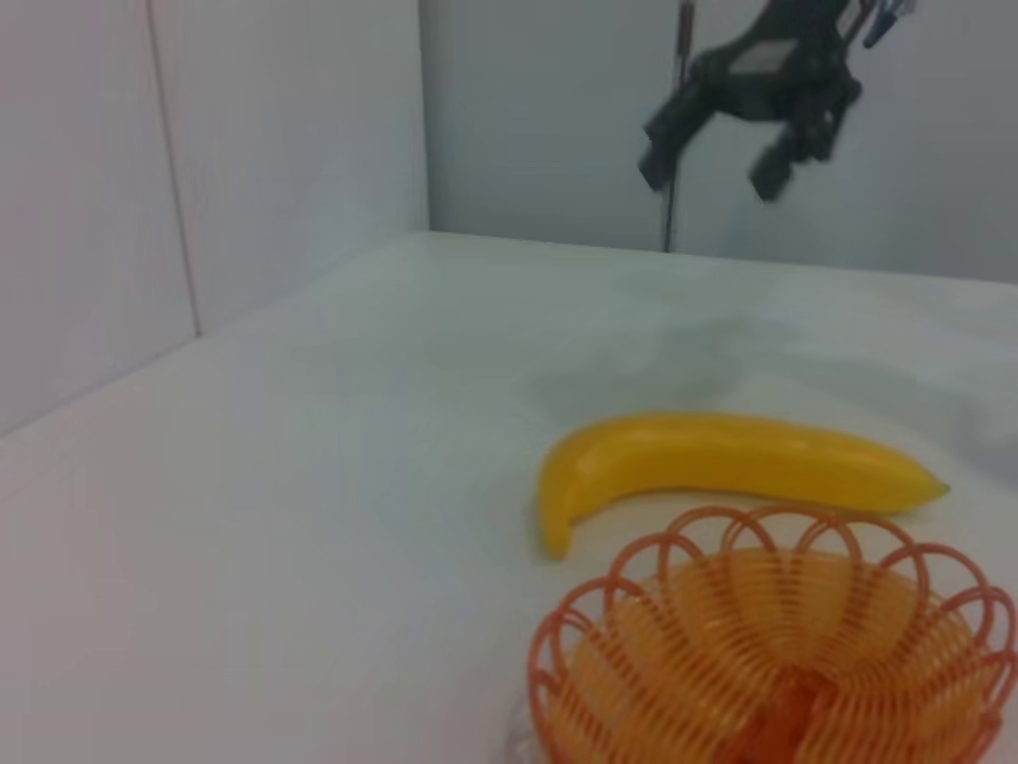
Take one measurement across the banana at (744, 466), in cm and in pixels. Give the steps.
True size ≈ 16.7 cm
Edges: (540, 494), (890, 447)
Size in the image = √((890 - 540)² + (494 - 447)²) = 353 px
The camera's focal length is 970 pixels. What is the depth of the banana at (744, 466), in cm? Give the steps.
Distance = focal length × true size / size in the image = 970 × 16.7 / 353 = 45.9 cm
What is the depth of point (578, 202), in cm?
94.1
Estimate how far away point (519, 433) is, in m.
0.54
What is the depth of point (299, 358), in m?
0.65
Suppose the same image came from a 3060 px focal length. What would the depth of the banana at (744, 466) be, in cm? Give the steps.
Distance = focal length × true size / size in the image = 3060 × 16.7 / 353 = 144.8 cm
